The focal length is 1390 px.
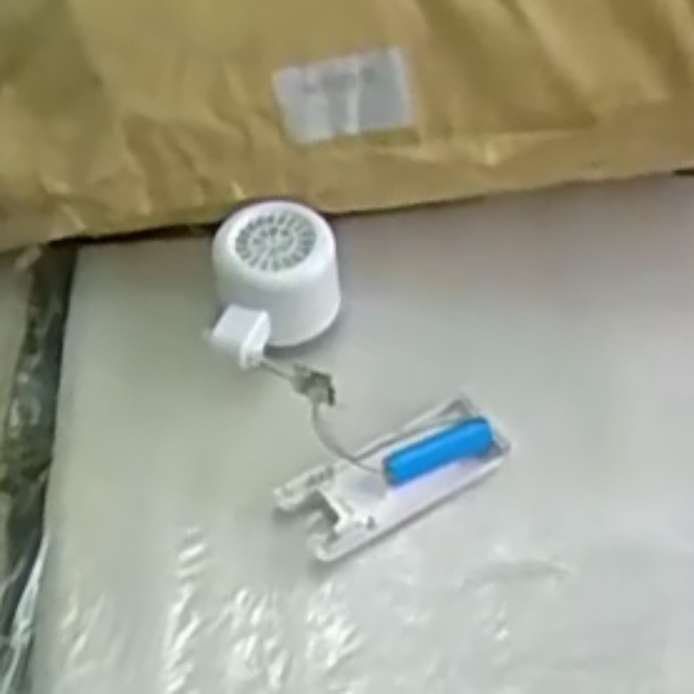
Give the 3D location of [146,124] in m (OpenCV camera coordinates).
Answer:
(-0.092, -0.102, 0.630)

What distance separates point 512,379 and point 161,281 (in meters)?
0.182

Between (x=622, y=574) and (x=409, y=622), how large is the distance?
0.092 metres

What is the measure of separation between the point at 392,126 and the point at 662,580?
230 mm

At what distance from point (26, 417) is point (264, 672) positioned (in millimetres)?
173

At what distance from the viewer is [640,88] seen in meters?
0.607

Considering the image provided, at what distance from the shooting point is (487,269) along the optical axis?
2.229 feet

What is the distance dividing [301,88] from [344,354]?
0.129 meters

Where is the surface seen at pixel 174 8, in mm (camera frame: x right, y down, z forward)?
(-78, -153, 617)

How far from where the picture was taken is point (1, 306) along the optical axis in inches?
27.29

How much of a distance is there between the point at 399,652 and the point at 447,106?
23.9cm

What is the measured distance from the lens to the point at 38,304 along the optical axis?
2.240ft

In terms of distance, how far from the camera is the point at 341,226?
0.672 metres

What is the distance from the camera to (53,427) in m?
0.640

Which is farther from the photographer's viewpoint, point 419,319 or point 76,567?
point 419,319

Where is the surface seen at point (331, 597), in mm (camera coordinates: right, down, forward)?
(-7, 103, 581)

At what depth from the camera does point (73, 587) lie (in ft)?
1.954

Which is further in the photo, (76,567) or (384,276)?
(384,276)

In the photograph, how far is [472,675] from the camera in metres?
0.571

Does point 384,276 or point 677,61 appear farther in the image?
point 384,276

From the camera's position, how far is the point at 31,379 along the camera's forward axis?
0.656 m
